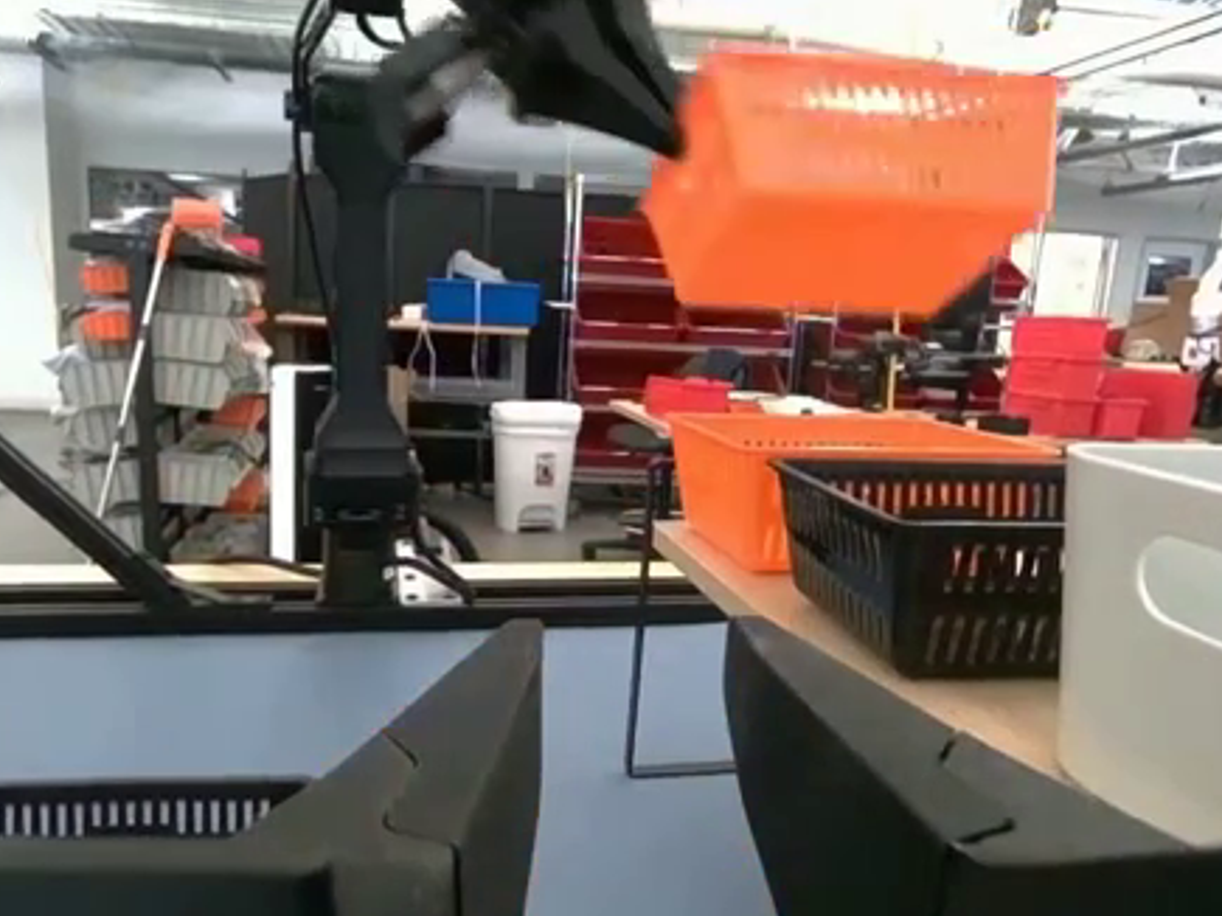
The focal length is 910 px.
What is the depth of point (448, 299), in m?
3.803
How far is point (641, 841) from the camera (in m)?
0.442
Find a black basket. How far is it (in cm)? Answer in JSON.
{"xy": [922, 535], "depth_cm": 26.1}
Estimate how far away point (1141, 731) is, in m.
0.196
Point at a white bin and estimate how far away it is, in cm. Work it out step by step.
Location: (535, 425)
Endpoints: (536, 403), (536, 524)
Apparent size = 524 - 403 = 121 px
True size ~ 48.8 cm
Distance from the camera = focal length * true size / apparent size = 910 * 48.8 / 121 = 367.0 cm
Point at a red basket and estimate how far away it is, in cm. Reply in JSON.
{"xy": [1049, 335], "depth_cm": 258.8}
